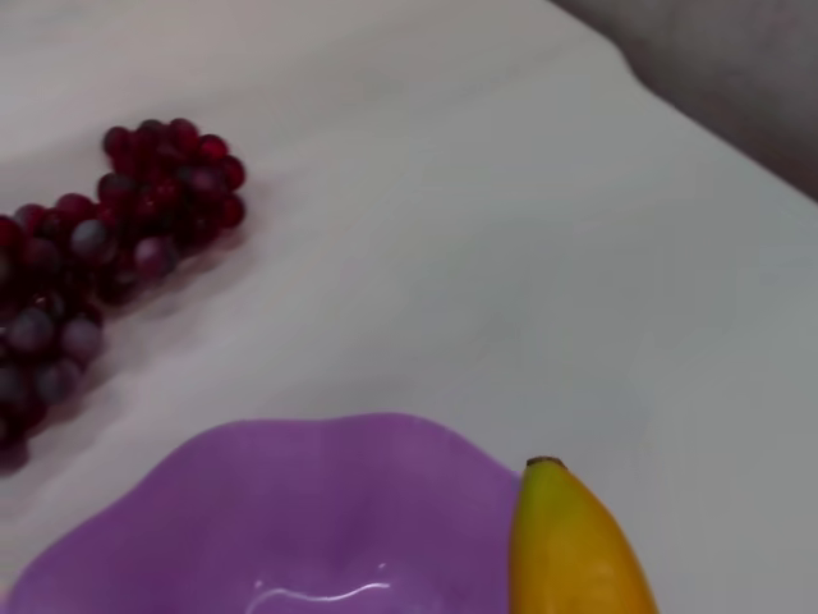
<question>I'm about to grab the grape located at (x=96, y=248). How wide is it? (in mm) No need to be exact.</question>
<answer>19 mm</answer>
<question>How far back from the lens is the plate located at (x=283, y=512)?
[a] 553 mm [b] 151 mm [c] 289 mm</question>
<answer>c</answer>
